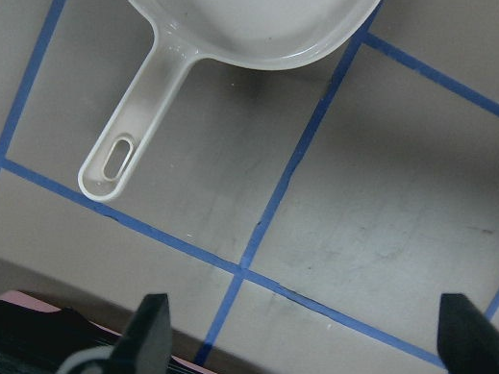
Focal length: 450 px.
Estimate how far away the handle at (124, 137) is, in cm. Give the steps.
True size ~ 13.6 cm
Edges: (91, 198), (179, 40)
Size in the image = sqrt((179 - 91)**2 + (198 - 40)**2) = 181 px
Depth = focal length * true size / size in the image = 450 * 13.6 / 181 = 33.8 cm
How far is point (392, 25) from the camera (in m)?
0.386
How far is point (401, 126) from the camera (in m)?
0.401
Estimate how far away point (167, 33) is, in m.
0.344
